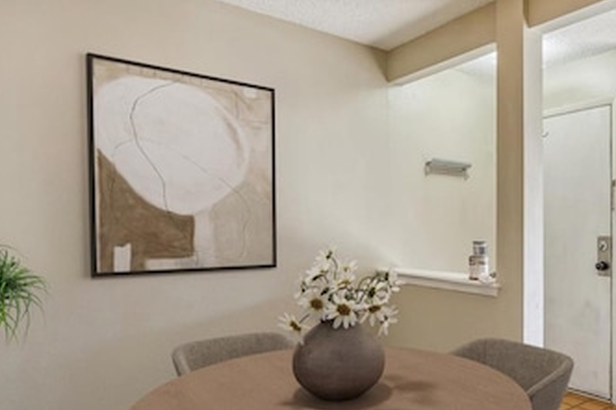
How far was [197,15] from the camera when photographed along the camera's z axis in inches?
119

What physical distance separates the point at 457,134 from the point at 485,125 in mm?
352

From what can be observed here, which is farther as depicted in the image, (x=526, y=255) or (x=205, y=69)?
(x=205, y=69)

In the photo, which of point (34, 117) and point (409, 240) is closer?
point (34, 117)

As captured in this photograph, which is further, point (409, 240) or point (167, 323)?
point (409, 240)

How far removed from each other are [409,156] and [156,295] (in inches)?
78.5

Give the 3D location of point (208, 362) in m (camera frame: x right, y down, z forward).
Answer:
(-0.37, 0.63, 2.13)

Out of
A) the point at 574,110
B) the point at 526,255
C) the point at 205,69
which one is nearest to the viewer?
the point at 526,255

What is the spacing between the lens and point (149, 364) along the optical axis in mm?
2799

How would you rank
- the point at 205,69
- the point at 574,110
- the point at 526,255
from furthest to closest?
the point at 574,110 → the point at 205,69 → the point at 526,255

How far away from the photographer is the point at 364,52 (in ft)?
11.9

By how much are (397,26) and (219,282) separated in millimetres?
1910

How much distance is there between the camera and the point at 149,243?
2.79 meters

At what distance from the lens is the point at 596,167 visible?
335 cm

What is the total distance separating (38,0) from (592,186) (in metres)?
3.38

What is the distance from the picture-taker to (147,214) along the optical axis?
9.16 ft

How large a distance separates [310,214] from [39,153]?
1431 mm

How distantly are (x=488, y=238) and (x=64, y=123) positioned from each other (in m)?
3.14

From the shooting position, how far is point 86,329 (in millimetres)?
2670

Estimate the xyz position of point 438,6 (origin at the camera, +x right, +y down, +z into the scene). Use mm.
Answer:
(776, -1150, 2960)

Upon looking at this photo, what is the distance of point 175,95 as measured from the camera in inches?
114

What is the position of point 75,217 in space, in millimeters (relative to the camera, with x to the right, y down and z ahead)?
(-1058, 70, 2675)

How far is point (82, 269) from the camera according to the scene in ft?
8.78
